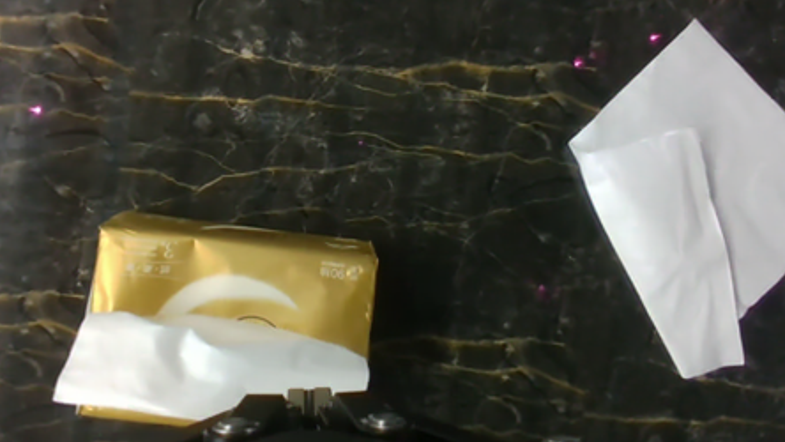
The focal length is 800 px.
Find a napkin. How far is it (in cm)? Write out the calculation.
Position in the image: (713, 182)
Edge pixels: (603, 108), (773, 285)
Apparent size = √((773 - 603)² + (285 - 108)²) = 245 px
Actual size ≈ 13.1 cm
Distance = focal length · actual size / apparent size = 800 · 13.1 / 245 = 42.8 cm
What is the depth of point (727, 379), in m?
0.43
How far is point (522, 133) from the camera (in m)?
0.42
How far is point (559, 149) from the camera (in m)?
0.42
